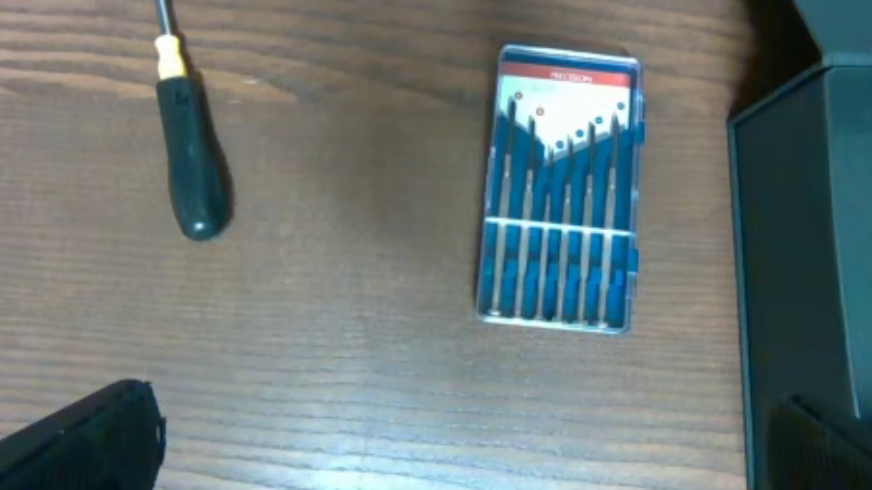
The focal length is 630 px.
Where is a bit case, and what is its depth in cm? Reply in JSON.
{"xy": [562, 255], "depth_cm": 29.0}
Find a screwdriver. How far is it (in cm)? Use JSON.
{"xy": [197, 168], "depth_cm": 27.9}
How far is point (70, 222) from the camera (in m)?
0.290
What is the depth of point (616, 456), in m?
0.286
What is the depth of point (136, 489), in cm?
9.0
